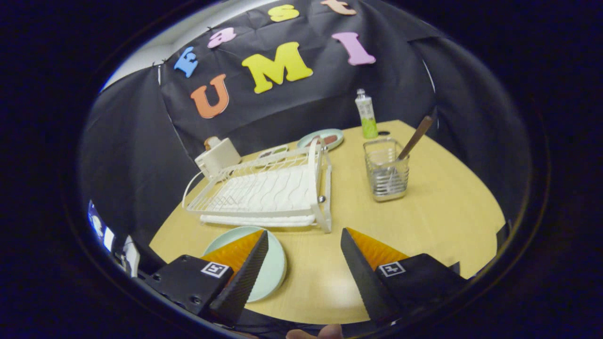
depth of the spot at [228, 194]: 476 millimeters
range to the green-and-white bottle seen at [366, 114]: 484 millimeters
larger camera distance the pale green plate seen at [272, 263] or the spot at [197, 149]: the spot at [197, 149]
